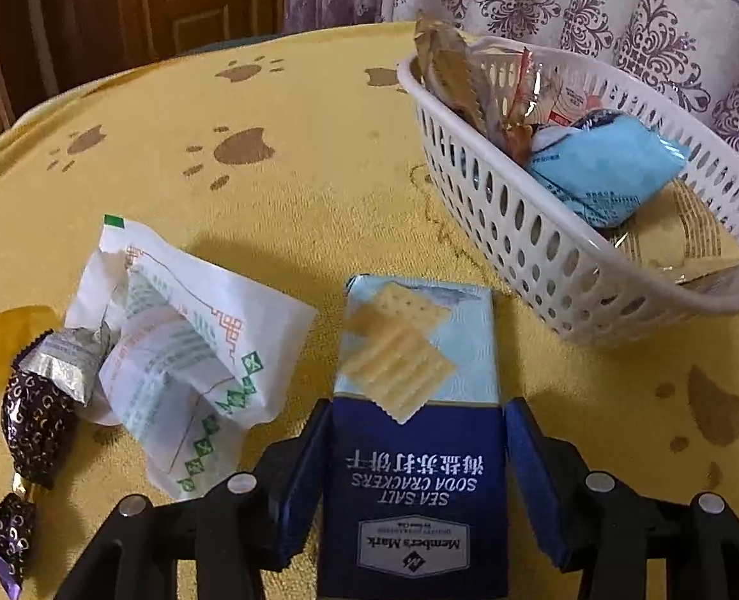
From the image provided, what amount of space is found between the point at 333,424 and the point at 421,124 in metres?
0.112

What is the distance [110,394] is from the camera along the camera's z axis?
0.101m

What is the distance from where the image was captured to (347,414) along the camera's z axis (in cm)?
11.0

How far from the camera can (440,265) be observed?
6.63 inches

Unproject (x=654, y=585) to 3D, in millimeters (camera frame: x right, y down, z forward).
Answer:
(97, 103, 83)

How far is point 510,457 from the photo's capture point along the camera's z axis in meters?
0.101

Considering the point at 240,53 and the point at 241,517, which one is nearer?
the point at 241,517

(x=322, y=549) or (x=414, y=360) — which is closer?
(x=322, y=549)

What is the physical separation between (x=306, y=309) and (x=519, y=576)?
0.345ft

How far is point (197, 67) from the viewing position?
31.5 centimetres

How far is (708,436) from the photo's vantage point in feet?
0.378

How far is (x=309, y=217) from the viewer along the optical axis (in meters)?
0.185

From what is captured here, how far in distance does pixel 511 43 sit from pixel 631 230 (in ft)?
0.400

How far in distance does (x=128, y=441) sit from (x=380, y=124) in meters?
0.225

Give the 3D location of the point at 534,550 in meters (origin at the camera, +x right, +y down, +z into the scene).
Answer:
(0.050, 0.081, 0.099)

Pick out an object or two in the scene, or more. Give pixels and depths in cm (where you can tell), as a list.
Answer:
- white crumpled wrapper (182,332): 10.8 cm
- white plastic basket (559,262): 9.9 cm
- dark purple candy (32,422)

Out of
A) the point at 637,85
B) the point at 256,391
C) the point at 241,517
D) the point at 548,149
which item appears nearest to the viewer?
the point at 241,517

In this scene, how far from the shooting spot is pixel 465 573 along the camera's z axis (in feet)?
0.267
